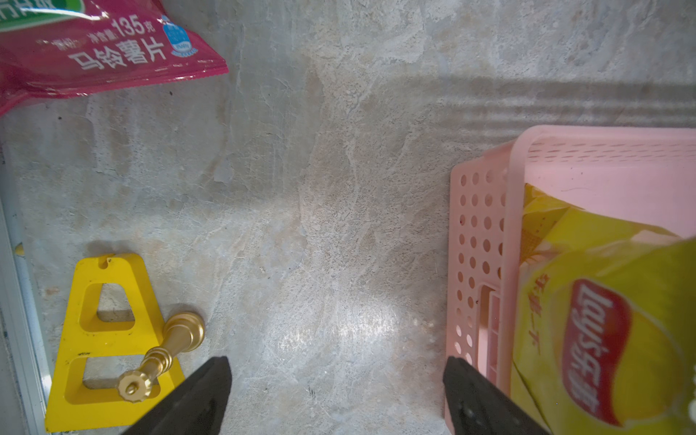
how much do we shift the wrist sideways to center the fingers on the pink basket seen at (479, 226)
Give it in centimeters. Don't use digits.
Ten centimetres right

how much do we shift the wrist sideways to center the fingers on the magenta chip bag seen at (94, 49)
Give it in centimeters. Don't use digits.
Thirteen centimetres left

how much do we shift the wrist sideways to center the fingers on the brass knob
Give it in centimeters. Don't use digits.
Twelve centimetres left

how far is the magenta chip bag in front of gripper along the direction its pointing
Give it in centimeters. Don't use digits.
Nine centimetres

